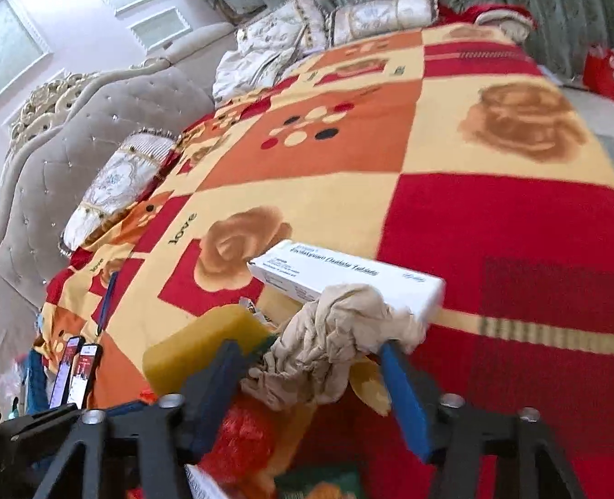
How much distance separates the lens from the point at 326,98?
44.9cm

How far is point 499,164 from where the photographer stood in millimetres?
193

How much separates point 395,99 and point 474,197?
0.756 ft

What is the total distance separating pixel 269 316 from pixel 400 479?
14.2 cm

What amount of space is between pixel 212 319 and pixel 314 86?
564 millimetres

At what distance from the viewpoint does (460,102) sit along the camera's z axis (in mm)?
275

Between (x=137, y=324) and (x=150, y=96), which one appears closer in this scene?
(x=137, y=324)

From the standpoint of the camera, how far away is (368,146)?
0.945ft

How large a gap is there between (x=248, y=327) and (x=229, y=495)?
0.100 m

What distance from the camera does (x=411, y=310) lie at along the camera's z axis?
0.123 meters

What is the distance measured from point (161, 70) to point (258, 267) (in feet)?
5.700

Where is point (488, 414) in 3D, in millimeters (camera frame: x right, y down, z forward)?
(54, 48, 60)

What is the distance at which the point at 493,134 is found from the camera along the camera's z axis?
0.218 metres

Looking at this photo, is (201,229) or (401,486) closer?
(401,486)

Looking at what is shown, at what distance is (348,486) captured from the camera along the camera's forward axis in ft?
0.318

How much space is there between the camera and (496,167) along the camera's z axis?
192mm

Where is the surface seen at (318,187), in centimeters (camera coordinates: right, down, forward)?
(1.1, -6.2, 27.8)

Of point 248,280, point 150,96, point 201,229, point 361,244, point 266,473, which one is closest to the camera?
point 266,473

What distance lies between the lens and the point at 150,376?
0.104 m

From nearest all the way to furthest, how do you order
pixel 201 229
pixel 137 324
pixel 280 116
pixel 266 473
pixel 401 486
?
pixel 401 486 < pixel 266 473 < pixel 137 324 < pixel 201 229 < pixel 280 116

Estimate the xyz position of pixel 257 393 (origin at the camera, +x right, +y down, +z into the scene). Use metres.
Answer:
(-0.023, 0.067, 0.118)

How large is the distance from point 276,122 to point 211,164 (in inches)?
5.61

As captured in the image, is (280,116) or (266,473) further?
(280,116)
